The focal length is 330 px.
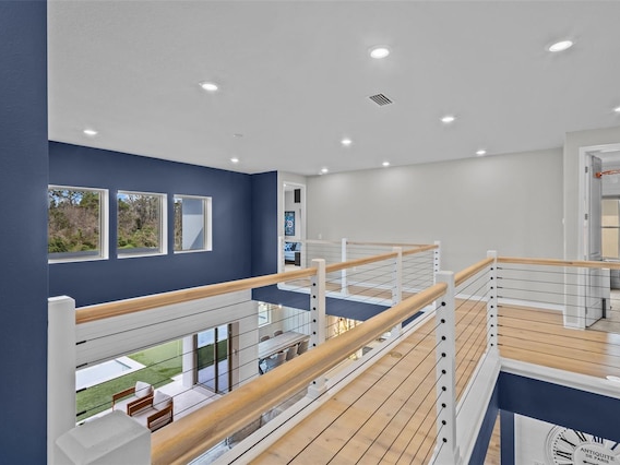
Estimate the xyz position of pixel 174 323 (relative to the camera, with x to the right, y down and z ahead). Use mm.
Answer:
(-2116, 1424, 5305)

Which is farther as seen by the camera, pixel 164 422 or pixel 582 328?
pixel 164 422

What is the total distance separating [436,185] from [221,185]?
4084 millimetres

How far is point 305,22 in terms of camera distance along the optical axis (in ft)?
6.39

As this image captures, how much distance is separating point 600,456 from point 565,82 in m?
4.30

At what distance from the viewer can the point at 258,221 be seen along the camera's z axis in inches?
283

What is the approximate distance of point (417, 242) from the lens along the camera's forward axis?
19.5ft

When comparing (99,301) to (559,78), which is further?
(99,301)

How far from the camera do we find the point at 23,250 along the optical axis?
0.71m

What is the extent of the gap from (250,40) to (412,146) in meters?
3.20

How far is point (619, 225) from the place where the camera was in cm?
608

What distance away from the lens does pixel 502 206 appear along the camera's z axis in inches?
201

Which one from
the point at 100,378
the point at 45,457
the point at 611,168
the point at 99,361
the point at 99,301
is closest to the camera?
the point at 45,457

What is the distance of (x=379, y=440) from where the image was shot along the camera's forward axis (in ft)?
6.41

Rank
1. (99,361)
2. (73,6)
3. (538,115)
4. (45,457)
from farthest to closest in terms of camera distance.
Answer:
(99,361)
(538,115)
(73,6)
(45,457)

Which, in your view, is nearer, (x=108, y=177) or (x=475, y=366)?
(x=475, y=366)

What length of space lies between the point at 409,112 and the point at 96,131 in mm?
3659

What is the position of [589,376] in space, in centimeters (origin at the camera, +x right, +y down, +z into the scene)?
(214, 110, 249)

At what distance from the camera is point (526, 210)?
492 centimetres

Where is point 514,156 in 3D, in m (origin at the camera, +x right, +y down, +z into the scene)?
(3.14, -1.16, 5.02)

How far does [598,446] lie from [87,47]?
21.1 feet

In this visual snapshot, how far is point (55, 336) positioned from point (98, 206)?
4.94 meters

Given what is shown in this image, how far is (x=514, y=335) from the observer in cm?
361
